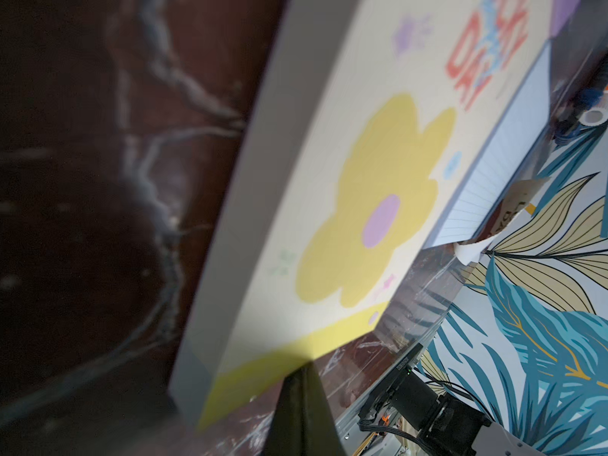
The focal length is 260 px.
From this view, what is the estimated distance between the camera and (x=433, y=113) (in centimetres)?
6.1

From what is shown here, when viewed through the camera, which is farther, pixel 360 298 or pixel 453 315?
pixel 453 315

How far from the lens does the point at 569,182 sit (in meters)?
0.526

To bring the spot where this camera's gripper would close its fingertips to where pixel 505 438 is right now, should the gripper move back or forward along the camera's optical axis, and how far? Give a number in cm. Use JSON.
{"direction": "forward", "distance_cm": 22.5}

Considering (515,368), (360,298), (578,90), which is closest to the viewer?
(360,298)

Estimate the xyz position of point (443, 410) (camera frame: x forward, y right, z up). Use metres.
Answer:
(0.382, 0.207, -0.254)

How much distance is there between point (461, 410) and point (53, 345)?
48.2cm

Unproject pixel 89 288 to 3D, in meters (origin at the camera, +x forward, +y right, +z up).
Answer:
(0.042, -0.036, -0.009)

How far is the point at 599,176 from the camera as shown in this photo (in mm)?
499

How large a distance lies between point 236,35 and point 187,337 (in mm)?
59

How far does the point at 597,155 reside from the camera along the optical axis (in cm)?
50.0

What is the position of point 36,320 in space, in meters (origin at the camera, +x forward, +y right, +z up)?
(0.039, -0.041, -0.013)

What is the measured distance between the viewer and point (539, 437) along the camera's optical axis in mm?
570

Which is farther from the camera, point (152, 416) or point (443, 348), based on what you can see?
point (443, 348)

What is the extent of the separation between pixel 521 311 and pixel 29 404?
0.775m

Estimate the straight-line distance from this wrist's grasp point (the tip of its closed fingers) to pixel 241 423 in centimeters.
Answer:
4.4

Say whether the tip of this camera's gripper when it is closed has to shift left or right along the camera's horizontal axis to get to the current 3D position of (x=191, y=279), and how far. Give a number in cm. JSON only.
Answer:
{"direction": "left", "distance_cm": 2.3}

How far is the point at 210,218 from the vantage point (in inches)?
2.01

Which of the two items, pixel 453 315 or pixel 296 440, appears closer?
pixel 296 440

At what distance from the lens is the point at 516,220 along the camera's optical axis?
582mm

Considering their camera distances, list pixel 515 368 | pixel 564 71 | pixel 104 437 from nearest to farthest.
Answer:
pixel 104 437 < pixel 564 71 < pixel 515 368

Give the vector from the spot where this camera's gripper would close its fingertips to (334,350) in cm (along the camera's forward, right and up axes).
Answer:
(5.8, 2.0, -1.9)

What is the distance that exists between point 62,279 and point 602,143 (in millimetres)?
776

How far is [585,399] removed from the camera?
51.9 centimetres

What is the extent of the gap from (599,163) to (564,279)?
22.0cm

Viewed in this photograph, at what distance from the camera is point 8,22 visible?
2.5 cm

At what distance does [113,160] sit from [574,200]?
0.751 m
